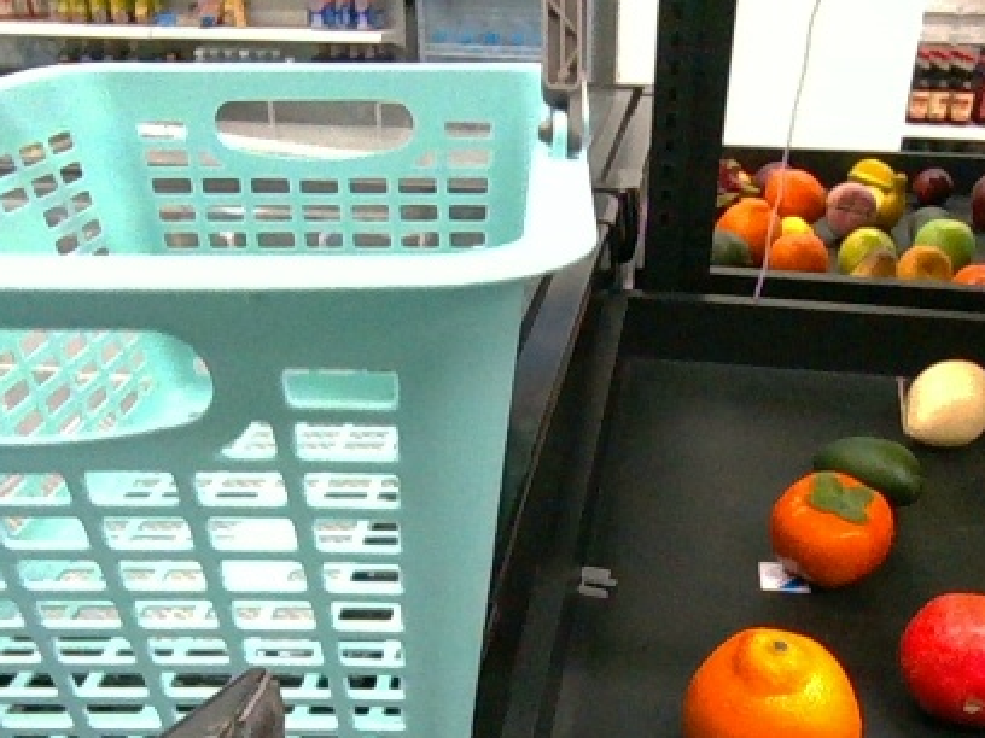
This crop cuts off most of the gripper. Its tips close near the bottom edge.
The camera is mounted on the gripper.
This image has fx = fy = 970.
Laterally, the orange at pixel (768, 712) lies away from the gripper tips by 3.5 inches right.
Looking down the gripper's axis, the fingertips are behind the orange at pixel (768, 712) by 11.8 inches.
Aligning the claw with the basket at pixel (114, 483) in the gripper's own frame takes 5.0 inches left and 1.9 inches down.
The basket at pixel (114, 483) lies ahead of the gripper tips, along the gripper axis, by 5.5 inches.
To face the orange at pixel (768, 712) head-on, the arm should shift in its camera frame down.
